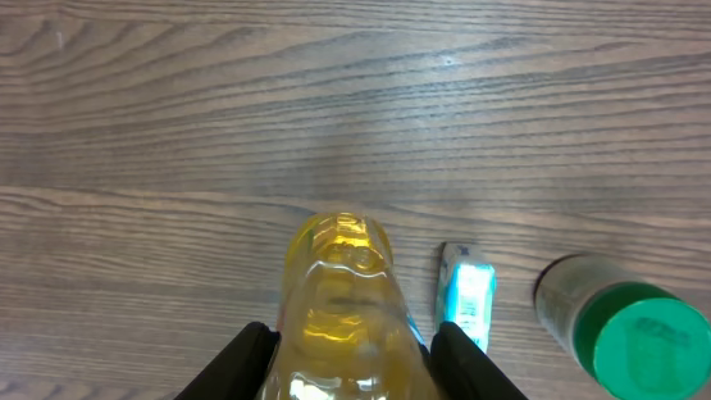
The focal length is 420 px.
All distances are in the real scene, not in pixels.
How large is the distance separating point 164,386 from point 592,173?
365 mm

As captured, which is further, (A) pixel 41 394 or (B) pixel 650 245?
(A) pixel 41 394

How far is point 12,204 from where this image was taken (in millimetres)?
311

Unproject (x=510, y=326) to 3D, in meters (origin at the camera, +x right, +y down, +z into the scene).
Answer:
(0.117, 0.095, 0.316)

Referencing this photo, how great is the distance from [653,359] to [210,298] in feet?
0.95

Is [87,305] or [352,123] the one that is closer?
[352,123]

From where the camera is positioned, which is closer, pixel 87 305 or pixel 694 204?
pixel 694 204

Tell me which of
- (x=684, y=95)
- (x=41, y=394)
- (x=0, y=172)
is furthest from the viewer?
(x=41, y=394)

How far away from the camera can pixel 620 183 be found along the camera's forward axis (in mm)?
297

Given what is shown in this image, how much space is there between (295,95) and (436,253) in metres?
0.15

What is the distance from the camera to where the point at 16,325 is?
0.33 metres

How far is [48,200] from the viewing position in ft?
1.02

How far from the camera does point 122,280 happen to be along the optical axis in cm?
31.8

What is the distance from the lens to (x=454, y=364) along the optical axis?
0.242ft

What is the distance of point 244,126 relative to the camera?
0.979 feet

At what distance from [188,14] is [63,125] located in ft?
0.41

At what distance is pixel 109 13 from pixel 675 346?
1.354ft

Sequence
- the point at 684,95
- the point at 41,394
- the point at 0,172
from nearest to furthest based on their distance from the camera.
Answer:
the point at 684,95, the point at 0,172, the point at 41,394

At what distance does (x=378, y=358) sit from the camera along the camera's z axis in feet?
0.27

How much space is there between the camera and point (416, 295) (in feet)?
1.03

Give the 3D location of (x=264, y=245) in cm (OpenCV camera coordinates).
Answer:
(-6.8, 3.4, 31.1)

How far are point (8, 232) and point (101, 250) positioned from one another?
0.07 m

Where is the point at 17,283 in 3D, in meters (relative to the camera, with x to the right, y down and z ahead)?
(-0.267, 0.066, 0.321)
